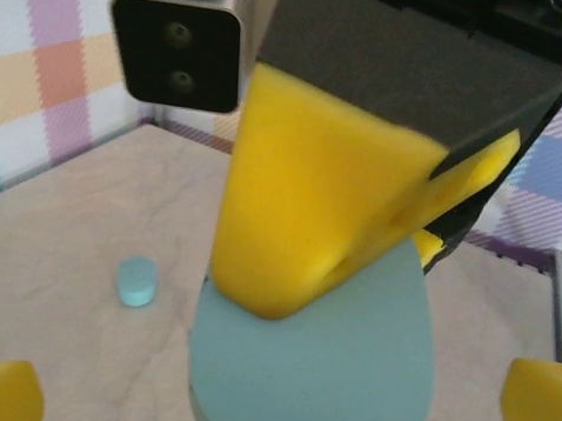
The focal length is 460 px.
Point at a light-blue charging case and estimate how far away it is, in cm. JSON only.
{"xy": [312, 401], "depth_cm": 7.6}
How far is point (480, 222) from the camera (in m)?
0.739
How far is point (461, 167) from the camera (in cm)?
7.7
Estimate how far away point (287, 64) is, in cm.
7.6
